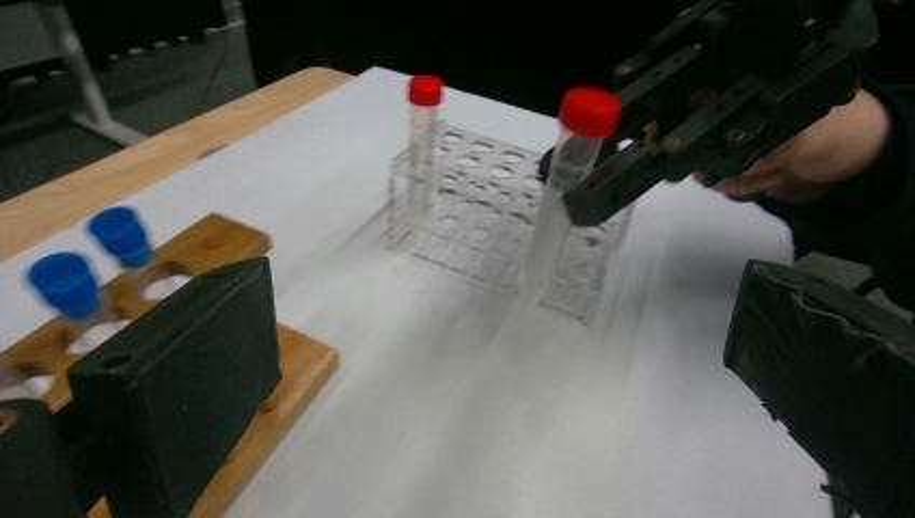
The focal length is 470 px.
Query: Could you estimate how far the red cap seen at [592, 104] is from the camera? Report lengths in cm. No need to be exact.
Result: About 17 cm.
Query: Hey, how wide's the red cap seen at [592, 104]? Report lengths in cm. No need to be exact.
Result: About 2 cm.
